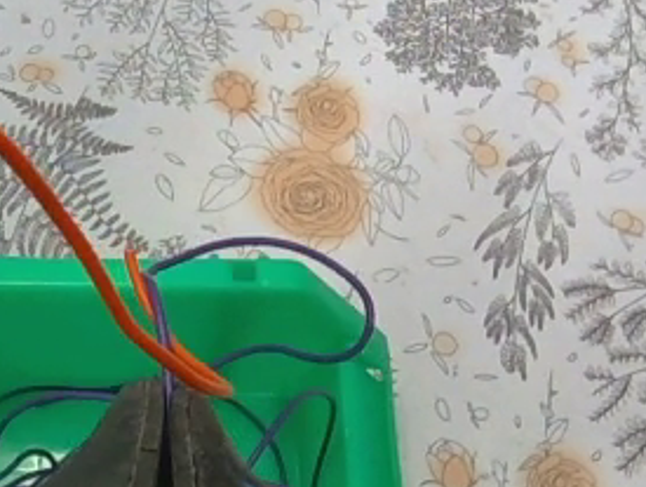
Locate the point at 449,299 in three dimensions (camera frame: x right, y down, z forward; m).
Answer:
(0.047, 0.022, 0.359)

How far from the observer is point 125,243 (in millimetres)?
339

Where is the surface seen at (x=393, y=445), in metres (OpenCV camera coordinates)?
(0.021, 0.062, 0.287)

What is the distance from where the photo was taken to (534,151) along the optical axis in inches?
15.85

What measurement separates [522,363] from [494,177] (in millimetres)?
81

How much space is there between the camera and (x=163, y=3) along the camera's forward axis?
0.399 m

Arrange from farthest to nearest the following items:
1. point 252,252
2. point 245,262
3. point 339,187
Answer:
point 339,187, point 252,252, point 245,262

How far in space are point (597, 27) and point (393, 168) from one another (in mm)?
133

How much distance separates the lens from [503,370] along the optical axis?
0.349 metres

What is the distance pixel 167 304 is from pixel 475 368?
0.452ft

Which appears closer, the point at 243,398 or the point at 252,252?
the point at 243,398

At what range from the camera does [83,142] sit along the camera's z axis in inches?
14.02

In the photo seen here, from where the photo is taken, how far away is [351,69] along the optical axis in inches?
15.88

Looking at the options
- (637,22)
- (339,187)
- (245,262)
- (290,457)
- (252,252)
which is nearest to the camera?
(245,262)

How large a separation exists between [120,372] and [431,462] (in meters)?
0.113

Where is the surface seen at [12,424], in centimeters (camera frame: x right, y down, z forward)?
(-10.2, 6.0, 29.2)

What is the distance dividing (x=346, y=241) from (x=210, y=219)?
0.053 meters

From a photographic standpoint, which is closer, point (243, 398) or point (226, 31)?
point (243, 398)

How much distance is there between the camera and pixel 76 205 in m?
0.342

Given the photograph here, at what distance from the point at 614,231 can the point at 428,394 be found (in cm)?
11.1

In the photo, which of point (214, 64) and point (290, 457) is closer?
point (290, 457)

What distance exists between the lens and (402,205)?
37.5 cm

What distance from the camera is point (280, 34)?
15.91 inches
